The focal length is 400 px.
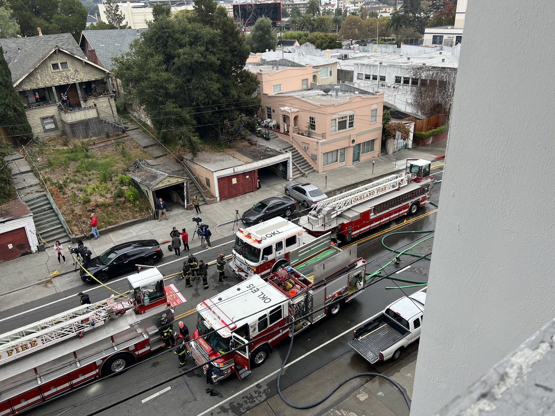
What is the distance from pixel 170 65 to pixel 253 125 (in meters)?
7.81

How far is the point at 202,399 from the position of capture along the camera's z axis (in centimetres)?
1224

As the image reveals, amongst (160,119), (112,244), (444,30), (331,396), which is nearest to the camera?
(331,396)

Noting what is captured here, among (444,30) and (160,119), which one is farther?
(444,30)

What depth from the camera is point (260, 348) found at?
43.4 feet

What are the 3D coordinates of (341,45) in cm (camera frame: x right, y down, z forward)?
(1101, -2806, 6856)

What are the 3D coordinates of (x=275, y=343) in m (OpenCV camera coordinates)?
(-0.07, 4.75, 13.88)

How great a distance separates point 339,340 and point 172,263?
9558mm

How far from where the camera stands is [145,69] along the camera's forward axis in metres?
27.7

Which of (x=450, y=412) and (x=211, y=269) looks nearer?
(x=450, y=412)

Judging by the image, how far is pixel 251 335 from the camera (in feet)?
42.0

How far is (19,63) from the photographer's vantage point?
107 ft

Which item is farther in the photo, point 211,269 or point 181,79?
point 181,79

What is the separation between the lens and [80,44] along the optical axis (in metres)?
43.8

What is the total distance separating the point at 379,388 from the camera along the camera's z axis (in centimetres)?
1220

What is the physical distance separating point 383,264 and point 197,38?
2146 centimetres

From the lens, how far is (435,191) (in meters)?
27.5

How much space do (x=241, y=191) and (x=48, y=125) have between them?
58.6 feet

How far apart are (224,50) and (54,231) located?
58.5ft

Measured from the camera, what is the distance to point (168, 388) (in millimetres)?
12578

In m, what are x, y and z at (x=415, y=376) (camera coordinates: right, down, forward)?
(1.25, 1.54, 3.60)

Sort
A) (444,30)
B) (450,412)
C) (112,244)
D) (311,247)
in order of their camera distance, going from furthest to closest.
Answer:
1. (444,30)
2. (112,244)
3. (311,247)
4. (450,412)

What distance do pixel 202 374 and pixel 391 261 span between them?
33.6 ft
